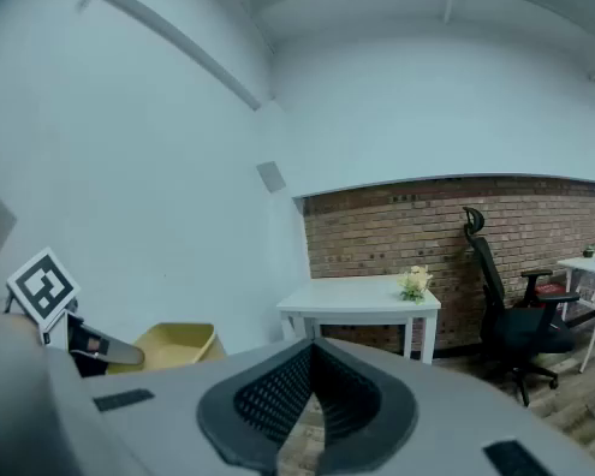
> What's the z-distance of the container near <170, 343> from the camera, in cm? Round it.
Approximately 23 centimeters.
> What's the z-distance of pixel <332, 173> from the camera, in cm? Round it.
Approximately 124 centimeters.
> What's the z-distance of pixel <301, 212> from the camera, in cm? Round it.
Approximately 148 centimeters.
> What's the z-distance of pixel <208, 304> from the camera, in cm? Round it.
Approximately 75 centimeters.
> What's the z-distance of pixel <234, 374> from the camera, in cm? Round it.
Approximately 6 centimeters.
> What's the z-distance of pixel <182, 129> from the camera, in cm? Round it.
Approximately 71 centimeters.
